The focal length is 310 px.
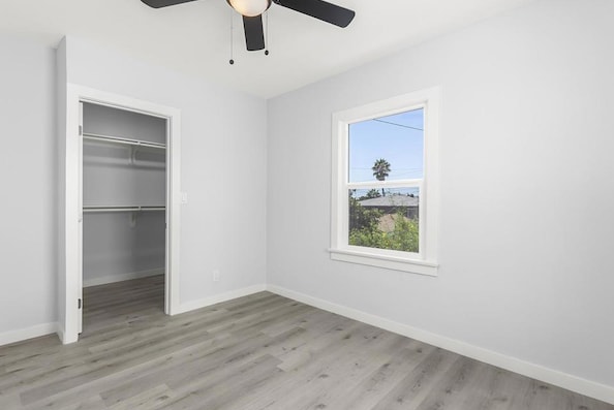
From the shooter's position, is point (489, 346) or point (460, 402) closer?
point (460, 402)

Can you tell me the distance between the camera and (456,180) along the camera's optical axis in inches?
98.3

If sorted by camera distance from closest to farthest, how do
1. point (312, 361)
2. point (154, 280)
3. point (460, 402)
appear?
point (460, 402) → point (312, 361) → point (154, 280)

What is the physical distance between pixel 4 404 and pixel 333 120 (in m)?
3.28

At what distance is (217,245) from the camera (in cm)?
359

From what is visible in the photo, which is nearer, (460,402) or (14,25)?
(460,402)

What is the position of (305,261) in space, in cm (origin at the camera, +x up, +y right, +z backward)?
(-66, -2, -365)

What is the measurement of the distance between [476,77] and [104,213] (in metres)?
4.65

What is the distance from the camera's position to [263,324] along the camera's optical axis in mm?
2992

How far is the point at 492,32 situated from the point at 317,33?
128 centimetres

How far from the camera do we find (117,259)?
442cm

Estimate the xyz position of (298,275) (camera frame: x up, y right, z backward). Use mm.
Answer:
(-837, -111, -3734)

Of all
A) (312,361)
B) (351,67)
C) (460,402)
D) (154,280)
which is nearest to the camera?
(460,402)

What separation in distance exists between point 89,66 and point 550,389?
4.15 m

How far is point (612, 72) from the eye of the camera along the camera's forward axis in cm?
189

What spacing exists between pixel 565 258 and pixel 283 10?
2.49 m

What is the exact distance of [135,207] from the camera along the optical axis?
4.35 m

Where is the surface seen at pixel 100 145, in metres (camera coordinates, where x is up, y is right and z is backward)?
(0.81, -2.80, -4.16)

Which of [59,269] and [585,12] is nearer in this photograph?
[585,12]

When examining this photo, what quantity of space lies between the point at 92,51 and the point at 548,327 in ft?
13.3

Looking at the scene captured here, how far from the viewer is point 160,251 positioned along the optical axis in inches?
193

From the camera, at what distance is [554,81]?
207 centimetres

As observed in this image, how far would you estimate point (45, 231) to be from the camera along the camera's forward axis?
8.79 feet
